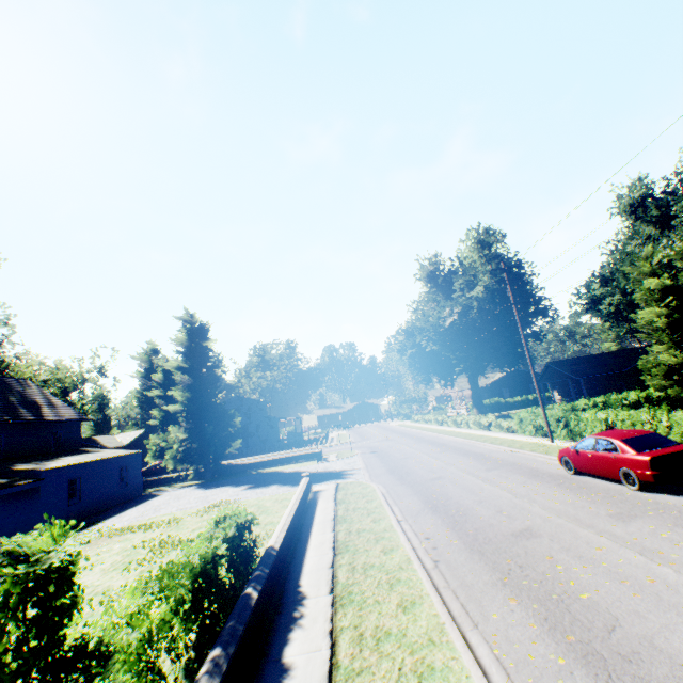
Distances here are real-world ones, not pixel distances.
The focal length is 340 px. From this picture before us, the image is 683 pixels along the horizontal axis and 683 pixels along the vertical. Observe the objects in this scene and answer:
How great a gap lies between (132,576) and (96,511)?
54.9 feet

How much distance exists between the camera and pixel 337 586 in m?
7.68

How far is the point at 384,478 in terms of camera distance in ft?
61.4

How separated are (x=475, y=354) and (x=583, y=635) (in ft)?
134

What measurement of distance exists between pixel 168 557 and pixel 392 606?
8.98 meters

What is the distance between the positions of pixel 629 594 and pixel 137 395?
7879 centimetres

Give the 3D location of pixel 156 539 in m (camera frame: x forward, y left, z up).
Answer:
(14.23, 7.71, -8.25)

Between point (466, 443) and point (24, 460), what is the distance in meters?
30.8

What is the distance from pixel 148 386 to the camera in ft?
232

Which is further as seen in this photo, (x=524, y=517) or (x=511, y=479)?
(x=511, y=479)

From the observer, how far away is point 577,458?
13.2 m

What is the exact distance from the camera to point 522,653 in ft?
16.6

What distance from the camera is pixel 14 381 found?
28.9 metres

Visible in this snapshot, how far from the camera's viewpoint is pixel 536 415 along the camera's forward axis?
23.6 meters

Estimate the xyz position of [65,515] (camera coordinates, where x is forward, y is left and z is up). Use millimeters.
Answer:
(20578, 16623, -10514)

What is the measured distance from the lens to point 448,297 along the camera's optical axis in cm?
4356

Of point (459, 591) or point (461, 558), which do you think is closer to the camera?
point (459, 591)

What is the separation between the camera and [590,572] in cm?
679

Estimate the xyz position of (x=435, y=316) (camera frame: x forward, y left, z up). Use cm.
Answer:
(4041, -1117, 297)

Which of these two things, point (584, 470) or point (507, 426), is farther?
point (507, 426)

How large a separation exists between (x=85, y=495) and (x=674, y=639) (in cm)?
2838

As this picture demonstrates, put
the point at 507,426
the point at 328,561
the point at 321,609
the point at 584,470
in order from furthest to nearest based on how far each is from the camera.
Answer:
the point at 507,426
the point at 584,470
the point at 328,561
the point at 321,609

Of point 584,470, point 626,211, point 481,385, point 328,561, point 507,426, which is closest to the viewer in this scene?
point 328,561
